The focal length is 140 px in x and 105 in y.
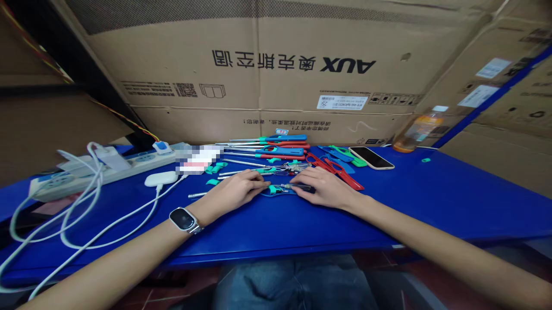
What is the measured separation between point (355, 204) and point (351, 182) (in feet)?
0.401

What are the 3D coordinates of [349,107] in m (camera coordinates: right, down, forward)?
(0.211, -0.191, 0.422)

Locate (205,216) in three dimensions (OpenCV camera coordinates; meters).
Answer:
(-0.116, 0.126, 0.215)

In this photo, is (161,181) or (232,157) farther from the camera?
(232,157)

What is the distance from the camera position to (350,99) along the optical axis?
0.403 m

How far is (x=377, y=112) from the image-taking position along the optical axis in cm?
44.2

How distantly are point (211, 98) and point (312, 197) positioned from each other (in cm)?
41.5

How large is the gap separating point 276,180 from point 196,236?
199 mm

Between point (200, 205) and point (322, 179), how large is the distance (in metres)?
0.214

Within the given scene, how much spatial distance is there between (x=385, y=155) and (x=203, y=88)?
2.179ft

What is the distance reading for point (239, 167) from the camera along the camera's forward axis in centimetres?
38.7

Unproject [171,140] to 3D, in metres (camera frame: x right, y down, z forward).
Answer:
(-0.373, -0.065, 0.474)

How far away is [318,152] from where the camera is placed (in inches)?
19.37

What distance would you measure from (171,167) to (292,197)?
335mm

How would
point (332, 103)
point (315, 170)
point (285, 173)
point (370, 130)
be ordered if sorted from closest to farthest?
1. point (315, 170)
2. point (285, 173)
3. point (332, 103)
4. point (370, 130)

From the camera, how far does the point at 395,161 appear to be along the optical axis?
484 millimetres

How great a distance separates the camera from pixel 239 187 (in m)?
0.243

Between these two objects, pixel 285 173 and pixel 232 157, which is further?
pixel 232 157

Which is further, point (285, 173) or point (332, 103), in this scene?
point (332, 103)

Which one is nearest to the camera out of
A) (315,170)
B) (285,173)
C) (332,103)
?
(315,170)

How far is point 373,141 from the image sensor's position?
1.804 ft

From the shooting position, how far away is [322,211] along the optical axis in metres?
0.272

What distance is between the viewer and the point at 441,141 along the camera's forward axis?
578mm
